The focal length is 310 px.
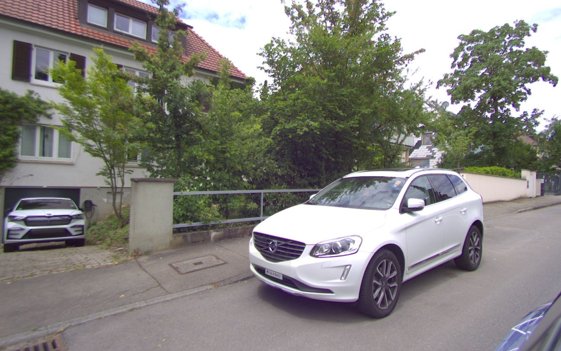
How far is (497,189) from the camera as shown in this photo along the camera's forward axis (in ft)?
59.3

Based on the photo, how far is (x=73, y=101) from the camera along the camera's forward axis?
8901 mm

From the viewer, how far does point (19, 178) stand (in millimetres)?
11931

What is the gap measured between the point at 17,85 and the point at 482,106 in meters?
28.4

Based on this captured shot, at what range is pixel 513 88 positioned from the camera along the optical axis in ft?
66.9

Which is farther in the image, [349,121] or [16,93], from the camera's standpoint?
[16,93]

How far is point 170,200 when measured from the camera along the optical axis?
6.88 metres

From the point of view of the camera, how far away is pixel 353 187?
5728 mm

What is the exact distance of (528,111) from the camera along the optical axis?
2083cm

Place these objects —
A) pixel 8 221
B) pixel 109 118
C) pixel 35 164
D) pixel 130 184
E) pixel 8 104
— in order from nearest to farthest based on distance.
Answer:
pixel 8 221 → pixel 109 118 → pixel 8 104 → pixel 35 164 → pixel 130 184

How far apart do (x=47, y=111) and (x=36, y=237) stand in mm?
6615

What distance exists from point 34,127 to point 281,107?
35.9 feet

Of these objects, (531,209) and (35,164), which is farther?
(531,209)

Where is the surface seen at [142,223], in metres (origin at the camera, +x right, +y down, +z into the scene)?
(-2.50, 0.84, 5.59)

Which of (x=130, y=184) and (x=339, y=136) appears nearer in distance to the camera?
(x=339, y=136)

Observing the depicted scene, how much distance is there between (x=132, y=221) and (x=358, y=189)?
415 centimetres

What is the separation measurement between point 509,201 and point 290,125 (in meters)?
16.0

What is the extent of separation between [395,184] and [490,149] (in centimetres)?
2227

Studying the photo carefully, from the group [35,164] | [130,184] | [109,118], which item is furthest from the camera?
[130,184]

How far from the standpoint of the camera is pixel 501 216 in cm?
1249

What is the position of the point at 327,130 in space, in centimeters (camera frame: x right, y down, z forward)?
(131, -121, 880)

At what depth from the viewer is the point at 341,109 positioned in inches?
376

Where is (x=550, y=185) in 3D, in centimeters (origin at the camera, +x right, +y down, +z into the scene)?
(2149, 78, 2552)
